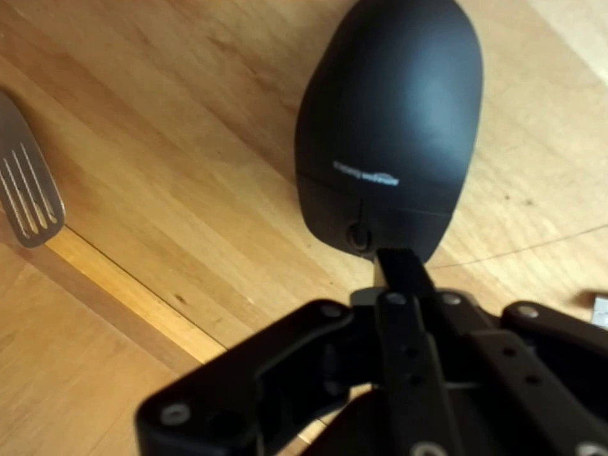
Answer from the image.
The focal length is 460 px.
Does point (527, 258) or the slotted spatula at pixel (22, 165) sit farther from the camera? The slotted spatula at pixel (22, 165), it's more distant.
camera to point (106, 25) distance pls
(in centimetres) Maybe 19.6 cm.
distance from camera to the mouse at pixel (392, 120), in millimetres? Estimated at 139 mm.
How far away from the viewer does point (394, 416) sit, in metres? Looks like 0.075 m.
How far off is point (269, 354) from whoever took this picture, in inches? Its depth is about 4.0 in.
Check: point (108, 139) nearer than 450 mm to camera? yes
